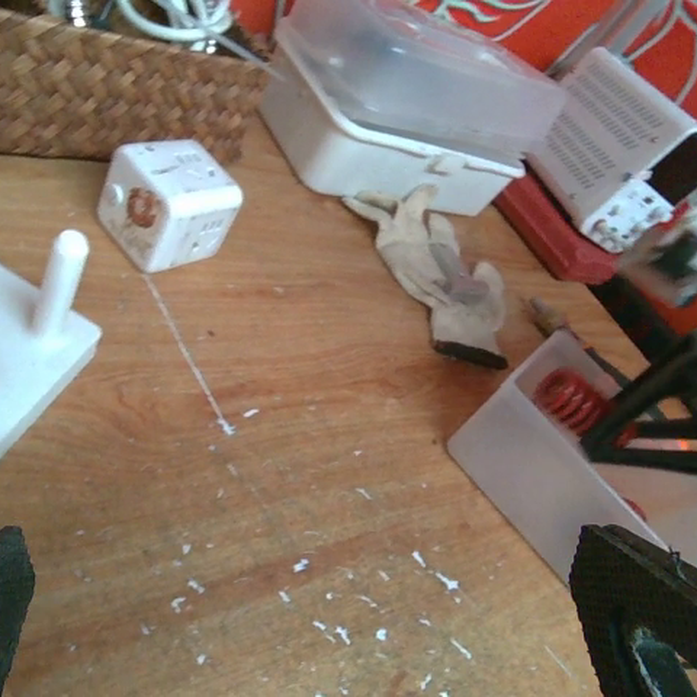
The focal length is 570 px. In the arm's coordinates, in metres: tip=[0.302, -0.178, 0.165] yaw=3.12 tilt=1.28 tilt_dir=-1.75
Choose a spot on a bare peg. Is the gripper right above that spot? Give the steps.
Bare peg: at (58, 276)
Going straight down, the gripper lands: below the image
Offset right in the image ≈ -0.066 m
Offset up in the image ≈ 0.141 m
Image right, in the arm's axes = (cos(yaw), sin(yaw)) = (cos(3.12), sin(3.12)) = (-1.000, 0.022)
Image up, in the arm's axes = (-sin(yaw), cos(yaw)) = (-0.022, -1.000)
Move = offset right × image right + offset up × image up = -0.066 × (-1.000, 0.022) + 0.141 × (-0.022, -1.000) = (0.063, -0.142) m
New position = tip + move = (0.302, -0.178) + (0.063, -0.142) = (0.365, -0.320) m
Length of the move = √(0.063² + (-0.142)²) = 0.155 m
Lined up (within 0.02 m)? 0.155 ≥ 0.02, so no
